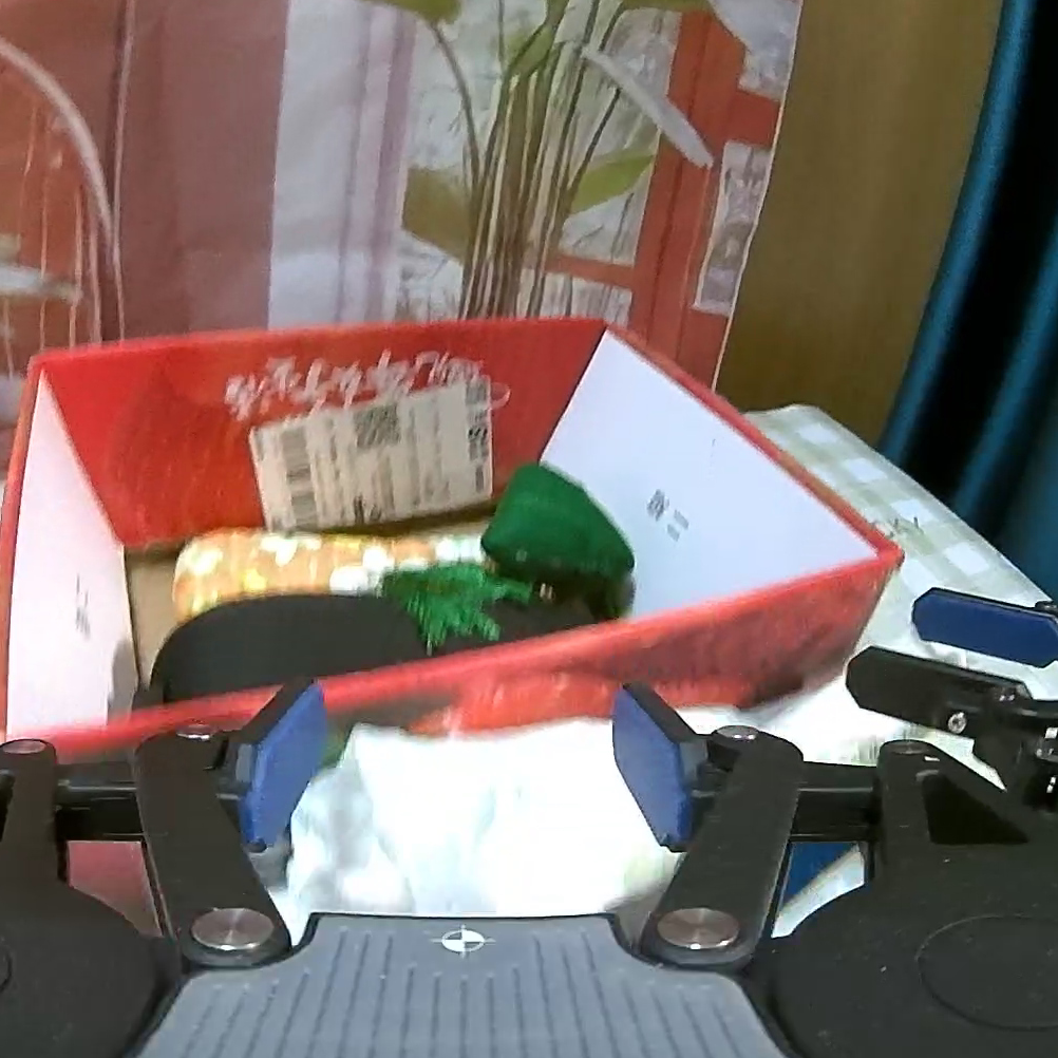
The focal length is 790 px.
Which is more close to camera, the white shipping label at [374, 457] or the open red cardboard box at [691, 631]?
The open red cardboard box.
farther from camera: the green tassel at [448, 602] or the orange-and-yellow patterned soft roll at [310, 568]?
The orange-and-yellow patterned soft roll.
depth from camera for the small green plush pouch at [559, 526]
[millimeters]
Around 340 mm.
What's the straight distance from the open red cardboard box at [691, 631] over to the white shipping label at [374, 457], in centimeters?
Around 22.2 cm.
